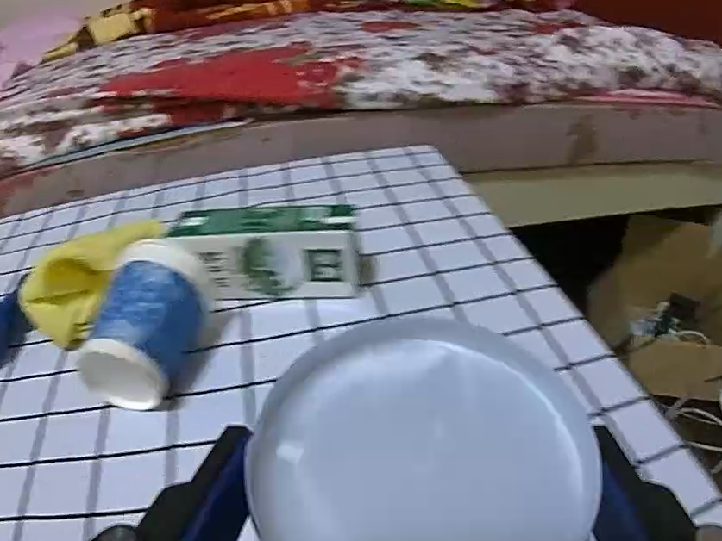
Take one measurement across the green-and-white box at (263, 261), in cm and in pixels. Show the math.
True span ~ 6.3 cm
Opposite edges: (262, 206), (264, 298)
Span in pixels = sqrt((264 - 262)**2 + (298 - 206)**2) = 92 px
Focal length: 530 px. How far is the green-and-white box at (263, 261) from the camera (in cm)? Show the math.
Distance from the camera = focal length * true span / span in pixels = 530 * 6.3 / 92 = 36.3 cm
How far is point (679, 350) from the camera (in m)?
0.811
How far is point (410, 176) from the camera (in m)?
0.525
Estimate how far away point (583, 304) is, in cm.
105.6
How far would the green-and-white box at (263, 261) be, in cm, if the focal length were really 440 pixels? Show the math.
Distance from the camera = focal length * true span / span in pixels = 440 * 6.3 / 92 = 30.1 cm
